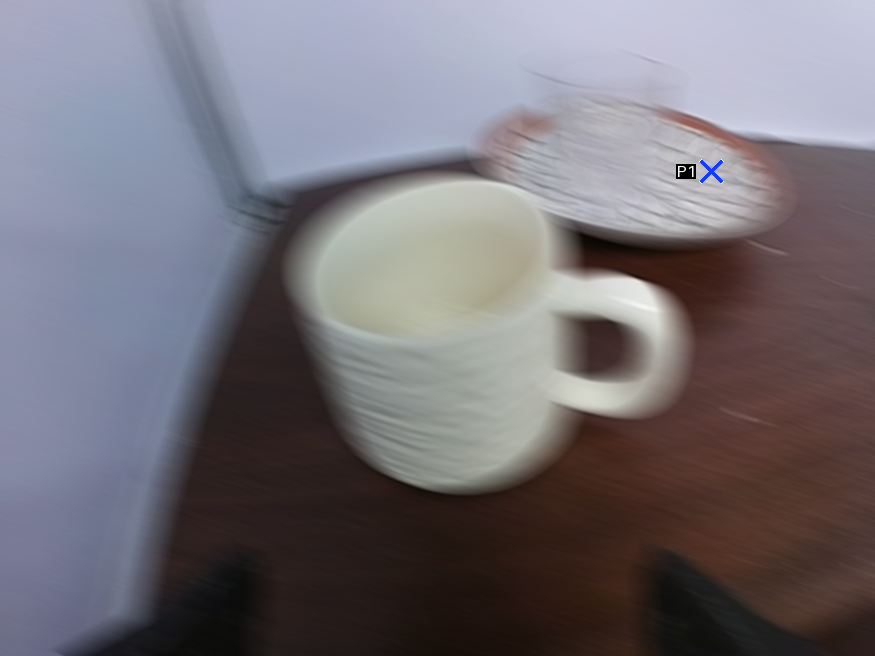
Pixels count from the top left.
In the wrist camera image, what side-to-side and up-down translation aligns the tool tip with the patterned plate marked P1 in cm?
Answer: Right: 19.5 cm and up: 8.3 cm
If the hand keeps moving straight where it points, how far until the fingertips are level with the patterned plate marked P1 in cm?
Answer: About 26.2 cm
